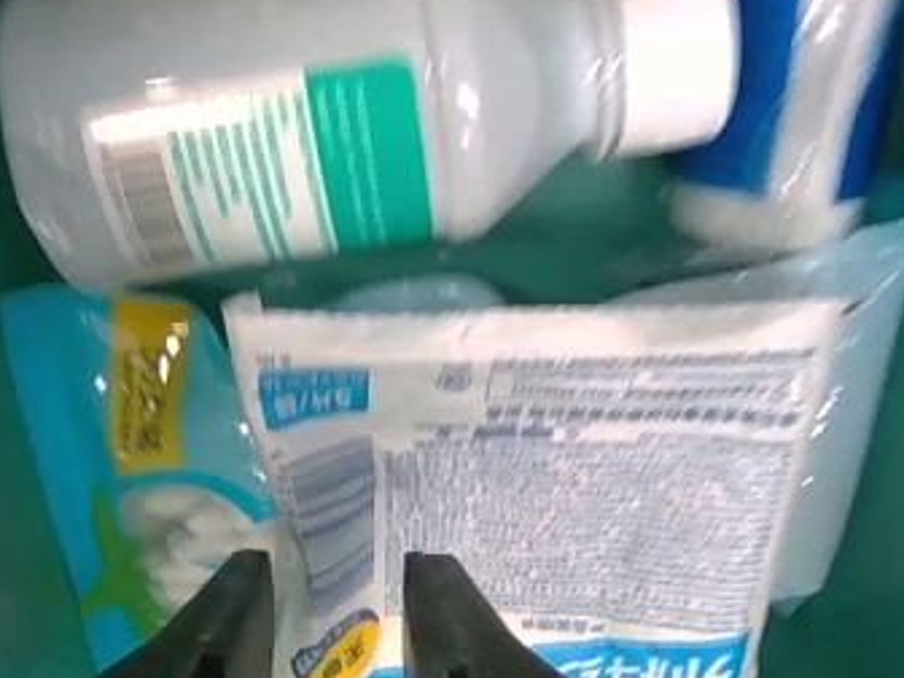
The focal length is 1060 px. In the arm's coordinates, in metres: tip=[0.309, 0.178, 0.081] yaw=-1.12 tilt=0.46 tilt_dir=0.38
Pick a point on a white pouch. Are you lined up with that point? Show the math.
White pouch: pixel (601, 458)
Going straight down, the gripper lands at: (337, 516)
Gap right in the picture ≈ 0.041 m
Gap up in the picture ≈ 0.008 m
Picture right, in the arm's axes = (cos(yaw), sin(yaw)) = (cos(-1.12), sin(-1.12)) = (0.436, -0.900)
Picture up, in the arm's axes = (-sin(yaw), cos(yaw)) = (0.900, 0.436)
Move = gap right × picture right + gap up × picture up = 0.041 × (0.436, -0.900) + 0.008 × (0.900, 0.436) = (0.025, -0.033) m
New position = tip + move = (0.309, 0.178) + (0.025, -0.033) = (0.334, 0.145) m
Distance to move = √(0.025² + (-0.033)²) = 0.041 m
Lined up (within 0.02 m)? 0.041 ≥ 0.02, so no
